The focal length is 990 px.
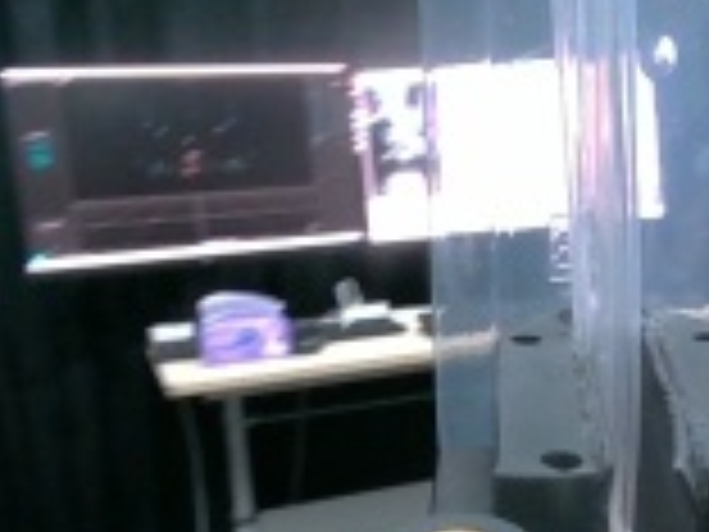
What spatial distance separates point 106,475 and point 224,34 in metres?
0.937

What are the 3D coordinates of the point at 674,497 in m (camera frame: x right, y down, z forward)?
(0.027, 0.019, 0.078)

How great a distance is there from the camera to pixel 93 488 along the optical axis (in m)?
2.090

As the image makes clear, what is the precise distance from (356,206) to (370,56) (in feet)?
1.391

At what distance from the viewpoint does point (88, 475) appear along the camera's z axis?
208.6cm

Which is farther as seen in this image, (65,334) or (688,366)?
(65,334)

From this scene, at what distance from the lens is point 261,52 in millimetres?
2155

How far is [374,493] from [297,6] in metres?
1.039

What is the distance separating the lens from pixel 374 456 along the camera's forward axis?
2187 mm

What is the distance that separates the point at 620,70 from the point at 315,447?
2.105 metres

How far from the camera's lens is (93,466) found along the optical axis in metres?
2.089

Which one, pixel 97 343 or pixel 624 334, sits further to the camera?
pixel 97 343

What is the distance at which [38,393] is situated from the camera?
2.064 metres

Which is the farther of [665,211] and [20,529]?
[20,529]

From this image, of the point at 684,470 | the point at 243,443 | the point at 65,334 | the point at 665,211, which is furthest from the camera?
the point at 65,334

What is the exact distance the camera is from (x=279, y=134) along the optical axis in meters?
1.921

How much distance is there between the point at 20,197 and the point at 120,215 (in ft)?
0.532

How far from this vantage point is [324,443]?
84.83 inches

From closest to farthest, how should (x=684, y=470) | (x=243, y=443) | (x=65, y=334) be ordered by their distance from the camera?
(x=684, y=470) < (x=243, y=443) < (x=65, y=334)

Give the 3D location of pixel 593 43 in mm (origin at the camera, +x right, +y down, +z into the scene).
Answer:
(22, -20, 90)

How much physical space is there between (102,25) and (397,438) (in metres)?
1.041

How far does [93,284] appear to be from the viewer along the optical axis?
208.3 cm

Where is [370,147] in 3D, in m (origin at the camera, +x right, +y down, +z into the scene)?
(0.039, -0.227, 1.963)
